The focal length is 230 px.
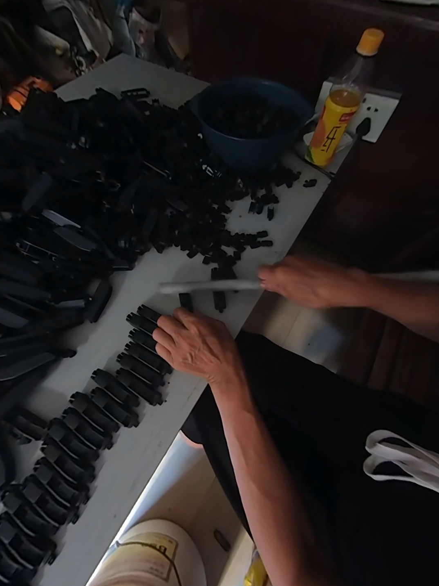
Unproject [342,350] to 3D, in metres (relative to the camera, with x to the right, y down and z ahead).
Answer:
(0.414, 0.190, 0.772)

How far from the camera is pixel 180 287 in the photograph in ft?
1.165

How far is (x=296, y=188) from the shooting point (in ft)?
1.633

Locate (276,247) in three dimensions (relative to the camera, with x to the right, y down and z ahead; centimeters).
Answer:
(10.8, -8.7, 42.7)

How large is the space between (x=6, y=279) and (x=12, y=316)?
54mm

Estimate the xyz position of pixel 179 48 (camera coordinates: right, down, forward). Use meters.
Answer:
(-0.330, -2.010, 1.833)

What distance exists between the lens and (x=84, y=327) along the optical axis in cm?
35.7

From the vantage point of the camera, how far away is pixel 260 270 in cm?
33.7

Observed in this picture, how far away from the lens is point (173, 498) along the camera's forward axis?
0.701 metres

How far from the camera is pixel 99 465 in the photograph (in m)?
0.287

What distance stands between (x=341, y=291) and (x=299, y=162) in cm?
38.6

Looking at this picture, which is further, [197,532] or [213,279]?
[197,532]

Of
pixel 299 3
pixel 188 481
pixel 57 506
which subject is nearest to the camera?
pixel 57 506

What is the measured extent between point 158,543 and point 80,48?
2414 mm

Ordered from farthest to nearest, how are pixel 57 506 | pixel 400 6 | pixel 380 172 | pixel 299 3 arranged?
pixel 380 172 → pixel 299 3 → pixel 400 6 → pixel 57 506

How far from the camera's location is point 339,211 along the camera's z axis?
0.799 metres

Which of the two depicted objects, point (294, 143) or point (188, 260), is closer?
point (188, 260)

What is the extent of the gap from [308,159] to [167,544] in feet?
3.237

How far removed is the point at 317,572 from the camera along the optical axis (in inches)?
8.82

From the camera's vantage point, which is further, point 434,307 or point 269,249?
point 269,249

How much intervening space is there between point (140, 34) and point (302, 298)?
237.5 cm

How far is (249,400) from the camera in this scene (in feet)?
0.954

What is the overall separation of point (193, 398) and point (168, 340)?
96mm
